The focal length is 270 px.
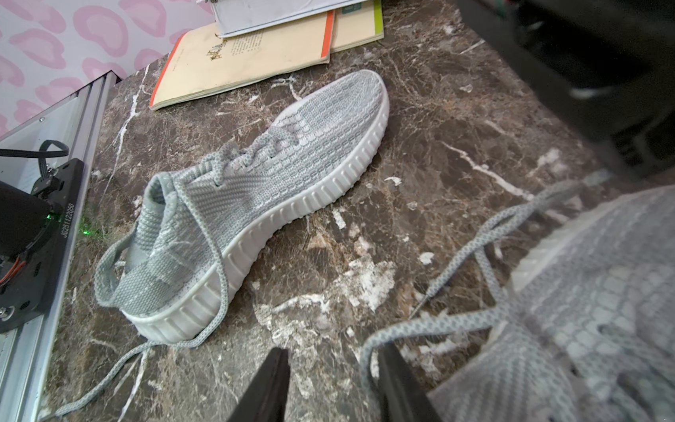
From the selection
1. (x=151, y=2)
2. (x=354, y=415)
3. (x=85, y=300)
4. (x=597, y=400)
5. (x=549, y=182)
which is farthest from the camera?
(x=151, y=2)

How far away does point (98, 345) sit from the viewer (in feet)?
0.695

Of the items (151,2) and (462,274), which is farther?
(151,2)

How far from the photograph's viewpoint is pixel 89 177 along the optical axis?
330mm

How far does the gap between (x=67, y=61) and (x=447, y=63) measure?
60.5 centimetres

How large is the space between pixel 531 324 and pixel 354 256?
10.2 centimetres

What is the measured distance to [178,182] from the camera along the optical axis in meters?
0.149

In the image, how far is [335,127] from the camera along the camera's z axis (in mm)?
195

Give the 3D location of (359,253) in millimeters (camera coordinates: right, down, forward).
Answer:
(15, 28, 188)

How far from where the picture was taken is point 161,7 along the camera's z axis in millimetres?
432

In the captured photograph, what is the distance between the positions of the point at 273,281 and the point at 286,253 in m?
0.021

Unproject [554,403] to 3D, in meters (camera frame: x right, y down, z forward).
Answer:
(0.073, 0.060, 0.092)

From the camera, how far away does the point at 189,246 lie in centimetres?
15.4

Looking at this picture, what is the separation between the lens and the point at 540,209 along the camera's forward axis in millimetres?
170

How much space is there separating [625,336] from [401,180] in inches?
5.36

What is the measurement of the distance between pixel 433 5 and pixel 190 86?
12.09 inches

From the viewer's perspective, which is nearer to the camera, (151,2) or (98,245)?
(98,245)

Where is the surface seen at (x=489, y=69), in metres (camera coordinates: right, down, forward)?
(0.129, -0.113, 0.232)

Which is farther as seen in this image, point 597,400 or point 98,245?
point 98,245

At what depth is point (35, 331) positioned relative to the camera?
236mm

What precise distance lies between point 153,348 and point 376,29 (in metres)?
0.351

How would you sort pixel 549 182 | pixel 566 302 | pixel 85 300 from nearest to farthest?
pixel 566 302
pixel 549 182
pixel 85 300

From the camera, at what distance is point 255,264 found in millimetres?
206
